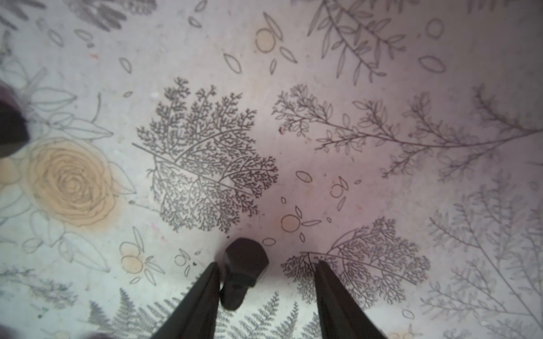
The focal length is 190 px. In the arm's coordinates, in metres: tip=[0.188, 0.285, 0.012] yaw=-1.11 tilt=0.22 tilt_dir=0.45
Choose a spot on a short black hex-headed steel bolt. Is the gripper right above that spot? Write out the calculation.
Short black hex-headed steel bolt: at (246, 258)
Where the gripper would land: (266, 269)
Error right in the picture ≈ -0.009 m
Error up in the picture ≈ 0.016 m
Picture right, in the arm's axes = (cos(yaw), sin(yaw)) = (cos(-1.11), sin(-1.11)) = (0.445, -0.896)
Picture up, in the arm's axes = (-sin(yaw), cos(yaw)) = (0.896, 0.445)
Move = error right × picture right + error up × picture up = -0.009 × (0.445, -0.896) + 0.016 × (0.896, 0.445) = (0.010, 0.015) m
New position = tip + move = (0.188, 0.285) + (0.010, 0.015) = (0.198, 0.300) m
Distance to move = √(0.010² + 0.015²) = 0.018 m
Lined up (within 0.02 m)? 0.018 < 0.02, so yes
